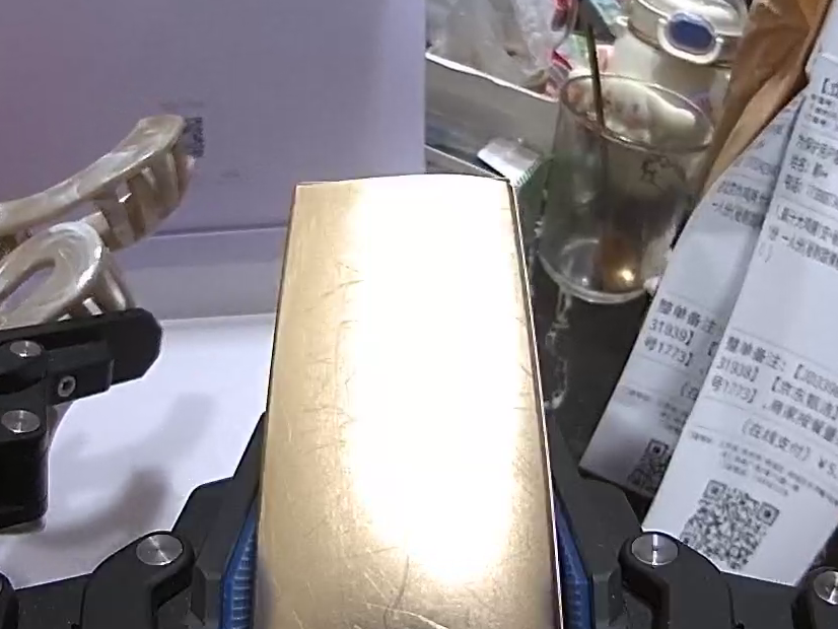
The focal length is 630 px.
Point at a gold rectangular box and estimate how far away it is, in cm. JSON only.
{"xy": [406, 530], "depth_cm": 8.7}
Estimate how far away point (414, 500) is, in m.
0.09
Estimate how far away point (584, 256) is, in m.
0.36
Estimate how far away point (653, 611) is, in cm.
6.8
